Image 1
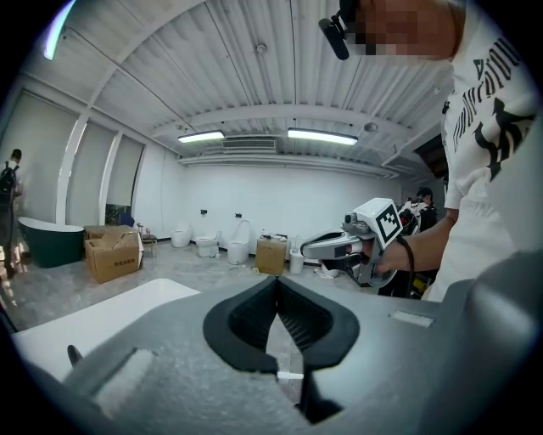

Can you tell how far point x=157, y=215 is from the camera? Approx. 9.6 feet
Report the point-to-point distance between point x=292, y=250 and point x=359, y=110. Approx. 9.5 feet
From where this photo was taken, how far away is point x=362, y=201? Approx. 10.0 feet
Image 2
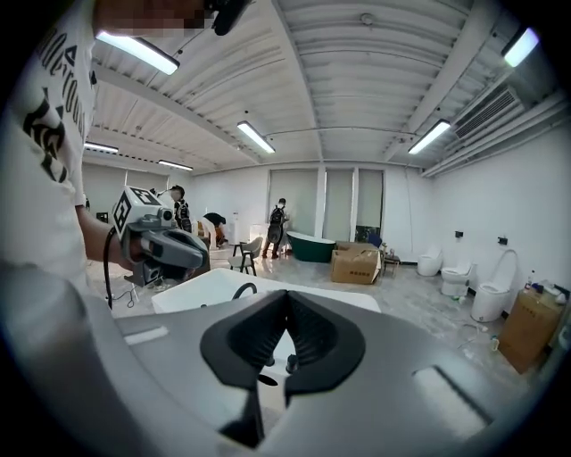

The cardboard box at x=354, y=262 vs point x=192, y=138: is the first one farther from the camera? No
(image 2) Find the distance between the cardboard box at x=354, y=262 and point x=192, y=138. Approx. 14.7 feet
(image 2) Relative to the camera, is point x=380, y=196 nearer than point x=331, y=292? No
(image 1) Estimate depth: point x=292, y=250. Approx. 9.1 feet
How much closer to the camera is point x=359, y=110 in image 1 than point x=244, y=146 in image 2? 5.8 feet
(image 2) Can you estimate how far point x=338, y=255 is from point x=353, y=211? Approx. 5.6 feet
